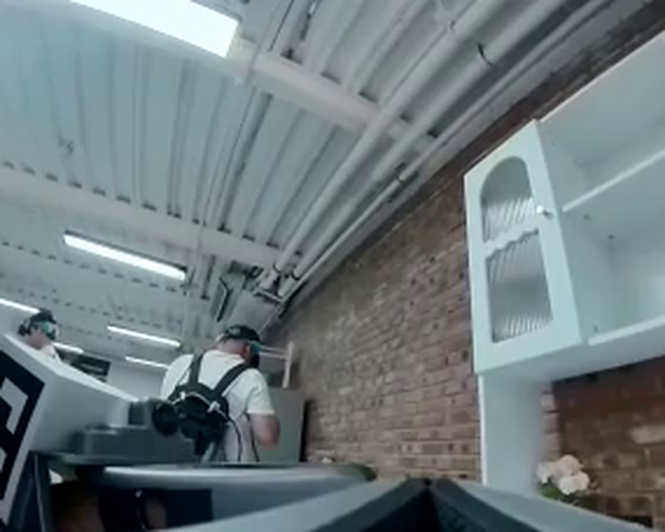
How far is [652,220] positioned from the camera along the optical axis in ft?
2.107

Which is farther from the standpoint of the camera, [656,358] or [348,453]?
[348,453]

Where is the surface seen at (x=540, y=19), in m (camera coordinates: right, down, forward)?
(0.746, -1.011, 1.103)

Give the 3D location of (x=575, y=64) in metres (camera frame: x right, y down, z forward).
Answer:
(0.989, -0.927, 1.207)

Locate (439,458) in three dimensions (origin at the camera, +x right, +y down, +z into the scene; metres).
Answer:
(0.413, 0.801, 1.288)

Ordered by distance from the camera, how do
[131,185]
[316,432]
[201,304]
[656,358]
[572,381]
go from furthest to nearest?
1. [201,304]
2. [131,185]
3. [316,432]
4. [572,381]
5. [656,358]

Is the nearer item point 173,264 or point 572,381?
point 572,381

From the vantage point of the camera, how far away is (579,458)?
2.386ft

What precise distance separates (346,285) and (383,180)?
970 millimetres

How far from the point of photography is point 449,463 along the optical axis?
1226mm

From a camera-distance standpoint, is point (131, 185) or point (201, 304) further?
point (201, 304)

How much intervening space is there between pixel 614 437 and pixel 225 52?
2.071m

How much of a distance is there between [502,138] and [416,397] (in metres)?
1.329

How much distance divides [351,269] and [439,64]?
1.731 metres

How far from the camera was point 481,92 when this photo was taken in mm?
1515

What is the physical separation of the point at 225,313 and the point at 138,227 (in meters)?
1.741

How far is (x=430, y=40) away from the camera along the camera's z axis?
1.701 m

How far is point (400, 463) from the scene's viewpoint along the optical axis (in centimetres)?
152.7

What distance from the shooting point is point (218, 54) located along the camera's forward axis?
1577 millimetres

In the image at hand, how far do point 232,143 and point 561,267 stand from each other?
248.8 centimetres

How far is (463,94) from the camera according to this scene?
1.505 metres

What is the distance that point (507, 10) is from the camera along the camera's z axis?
1193 mm

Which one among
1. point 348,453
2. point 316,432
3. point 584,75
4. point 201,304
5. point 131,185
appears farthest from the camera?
point 201,304
